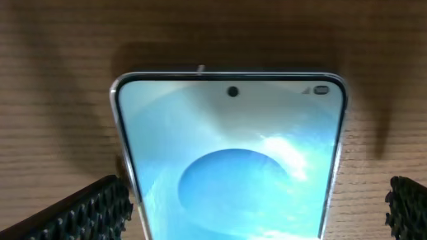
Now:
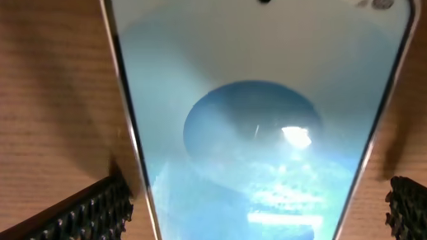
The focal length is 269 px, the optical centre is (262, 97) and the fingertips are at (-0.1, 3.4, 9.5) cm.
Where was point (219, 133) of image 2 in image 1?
[208, 189]
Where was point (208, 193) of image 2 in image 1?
[202, 237]
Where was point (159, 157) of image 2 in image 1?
[158, 209]
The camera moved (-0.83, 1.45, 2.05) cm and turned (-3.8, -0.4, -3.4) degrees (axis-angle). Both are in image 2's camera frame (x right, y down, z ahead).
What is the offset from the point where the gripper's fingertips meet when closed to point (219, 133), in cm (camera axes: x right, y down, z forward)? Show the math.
Same point in image 1: (208, 189)
Lens distortion: small
With the camera's turn undone = (208, 189) rotated by (3.8, 0.4, 3.4) degrees = (206, 166)
Disparity in y = 166 − 133 = 33 px
Pixels from centre = 166 − 97 = 69 px
Depth = (focal length × move down − pixels from centre × move ahead) ÷ disparity = (269 × 1.45 − 69 × 2.05) ÷ 33 = (390.05 − 141.45) ÷ 33 = 248.6 ÷ 33 = 7.5 cm
Right of the camera = (x − centre x) × depth ÷ focal length = (219 − 262) × 7.5 ÷ 269 = -1.2 cm
Down from the camera = (y − centre y) × depth ÷ focal length = (133 − 97) × 7.5 ÷ 269 = 1.0 cm
Offset = (right, down, depth) − fingertips = (-1.2, 1.0, 7.5) − (-0.1, 3.4, 9.5) = (-1.1, -2.4, -2.0) cm
Is that point where the fingertips would close? no
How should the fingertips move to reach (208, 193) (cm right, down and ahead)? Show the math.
Same point in image 1: (202, 237)
Lens distortion: small
With the camera's turn undone = (202, 237) rotated by (3.8, 0.4, 3.4) degrees = (198, 211)
Disparity in y = 211 − 193 = 18 px
Pixels from centre = 211 − 97 = 114 px
Depth = (focal length × move down − pixels from centre × move ahead) ÷ disparity = (269 × 1.45 − 114 × 2.05) ÷ 18 = (390.05 − 233.7) ÷ 18 = 156.35 ÷ 18 = 8.7 cm
Right of the camera = (x − centre x) × depth ÷ focal length = (208 − 262) × 8.7 ÷ 269 = -1.7 cm
Down from the camera = (y − centre y) × depth ÷ focal length = (193 − 97) × 8.7 ÷ 269 = 3.1 cm
Offset = (right, down, depth) − fingertips = (-1.7, 3.1, 8.7) − (-0.1, 3.4, 9.5) = (-1.6, -0.3, -0.8) cm
Is that point where the fingertips would close? yes
